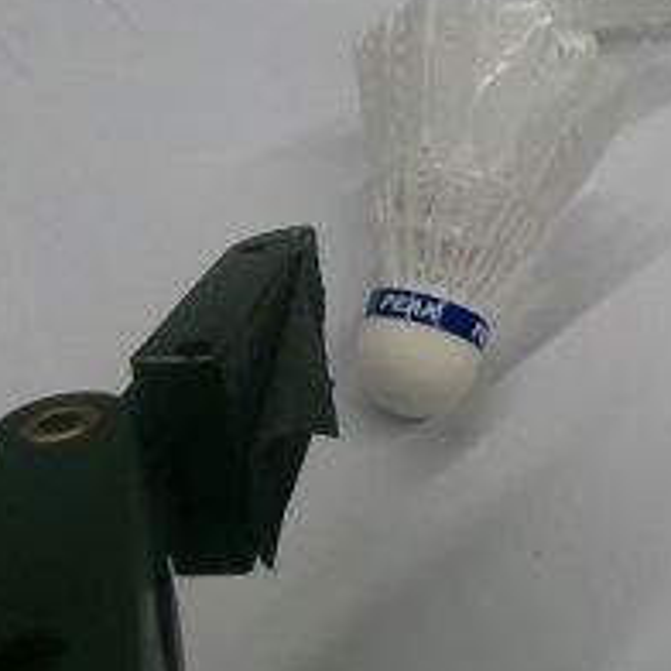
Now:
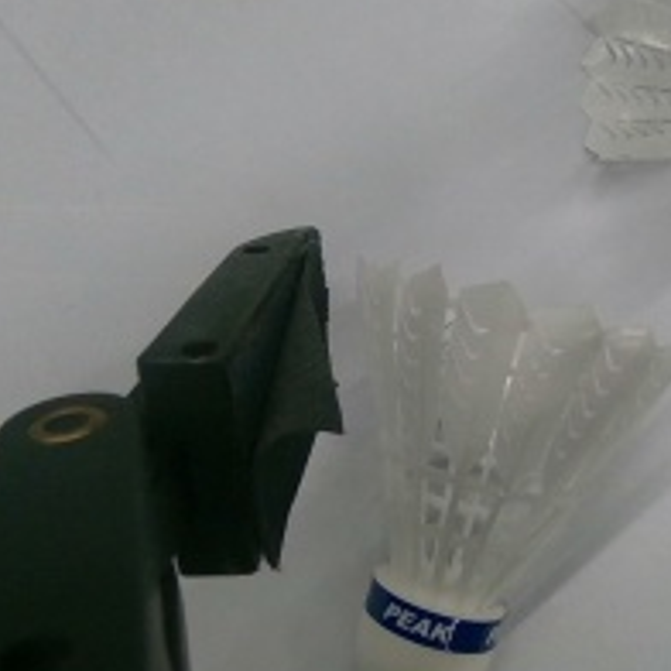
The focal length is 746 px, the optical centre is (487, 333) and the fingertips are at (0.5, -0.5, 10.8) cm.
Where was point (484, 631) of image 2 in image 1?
[470, 319]
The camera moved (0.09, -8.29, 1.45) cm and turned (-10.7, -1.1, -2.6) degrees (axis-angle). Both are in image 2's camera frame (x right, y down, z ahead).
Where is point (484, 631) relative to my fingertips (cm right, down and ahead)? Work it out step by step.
In image 1: (470, 319)
Lens distortion: small
Corrected for the turn = (470, 319) rotated by (10.7, 1.1, 2.6) degrees = (488, 177)
Shift in y = 177 − 631 = -454 px
Pixels from centre = 177 − 333 = -156 px
Depth = (focal length × move down − pixels from centre × move ahead) ÷ shift = (746 × (-8.29) − (-156) × 1.45) ÷ (-454) = (-6184.34 − (-226.2)) ÷ (-454) = -5958.14 ÷ (-454) = 13.1 cm
Right of the camera = (x − centre x) × depth ÷ focal length = (484 − 487) × 13.1 ÷ 746 = -0.1 cm
Down from the camera = (y − centre y) × depth ÷ focal length = (631 − 333) × 13.1 ÷ 746 = 5.2 cm
Offset = (right, down, depth) − fingertips = (-0.1, 5.2, 13.1) − (0.5, -0.5, 10.8) = (-0.6, 5.7, 2.3) cm
Between the fingers? no
